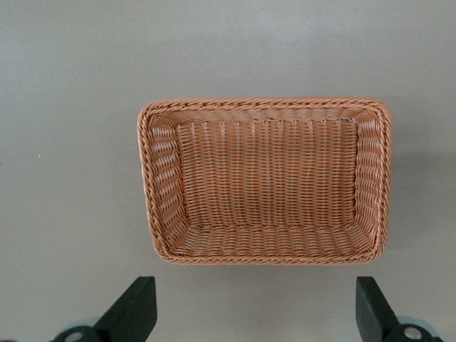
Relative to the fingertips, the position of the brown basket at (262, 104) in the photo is higher.
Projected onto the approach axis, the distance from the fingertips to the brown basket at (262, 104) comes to 0.29 metres.
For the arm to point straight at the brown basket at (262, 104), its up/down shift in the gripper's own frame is 0.10 metres up.
